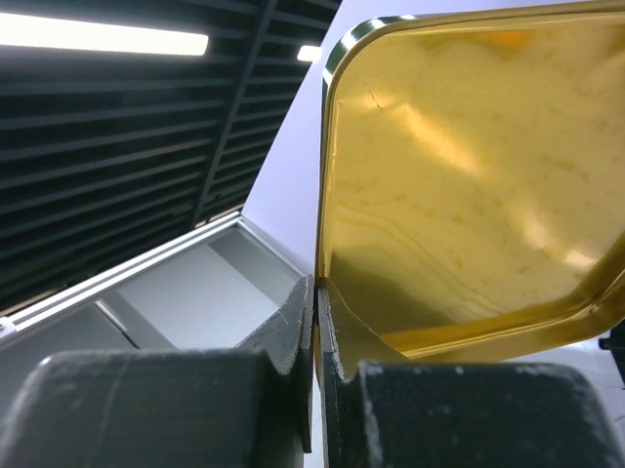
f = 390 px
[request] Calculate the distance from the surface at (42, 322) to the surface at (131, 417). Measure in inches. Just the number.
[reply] 25.5
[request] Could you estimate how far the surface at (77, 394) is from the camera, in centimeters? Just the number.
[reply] 3.1
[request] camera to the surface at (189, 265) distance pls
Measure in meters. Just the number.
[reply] 1.532
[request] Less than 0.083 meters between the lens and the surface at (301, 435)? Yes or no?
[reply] Yes.
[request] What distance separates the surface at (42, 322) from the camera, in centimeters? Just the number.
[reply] 54.3
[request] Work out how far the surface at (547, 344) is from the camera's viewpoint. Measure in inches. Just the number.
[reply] 8.7
